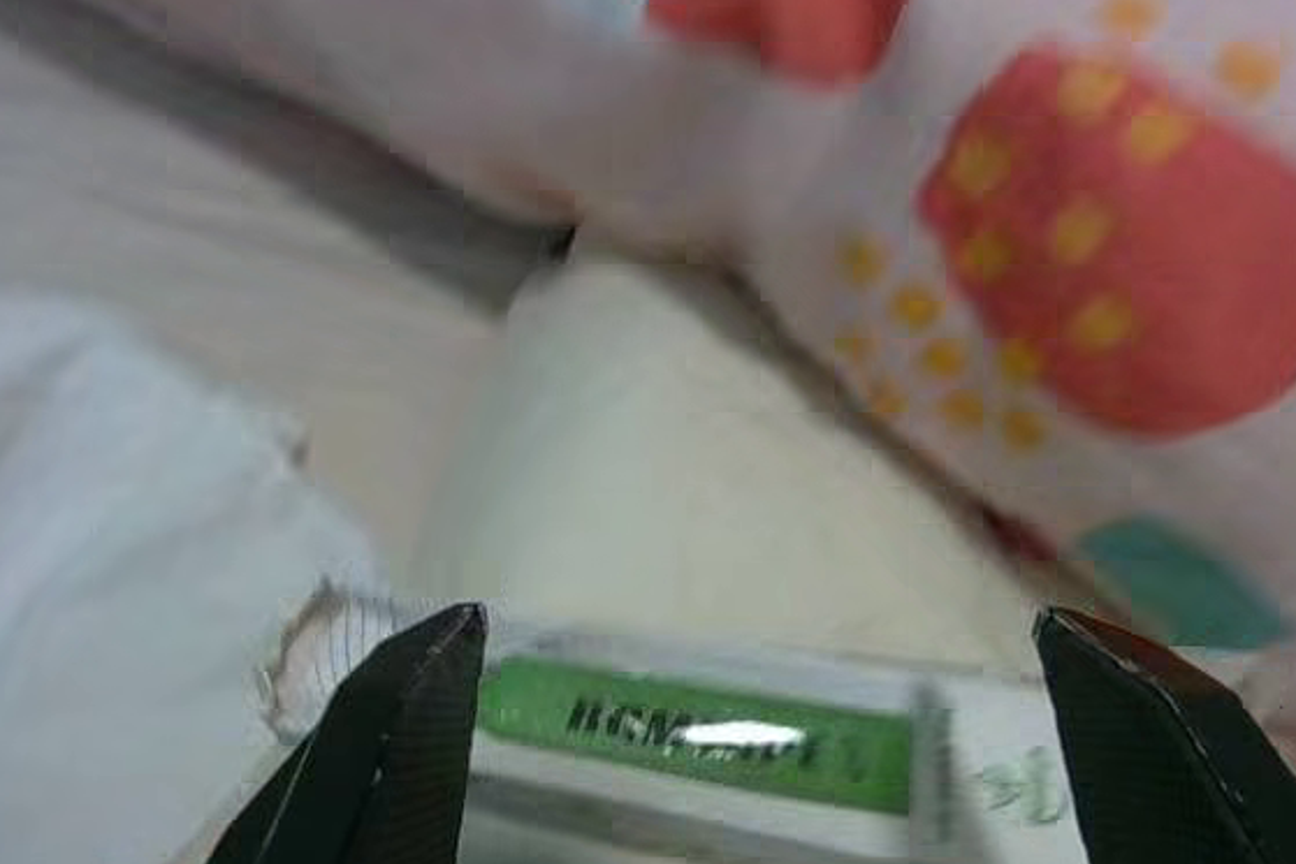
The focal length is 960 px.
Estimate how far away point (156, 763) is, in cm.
18.4
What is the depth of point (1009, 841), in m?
0.147
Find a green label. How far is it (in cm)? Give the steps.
Position in the image: (750, 742)
Edges: (689, 777), (704, 686)
Size in pixels = sqrt((704 - 689)**2 + (777 - 686)**2) = 92 px
Physical size ~ 1.4 cm
Depth = focal length * physical size / size in pixels = 960 * 1.4 / 92 = 14.6 cm
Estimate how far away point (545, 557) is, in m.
0.187
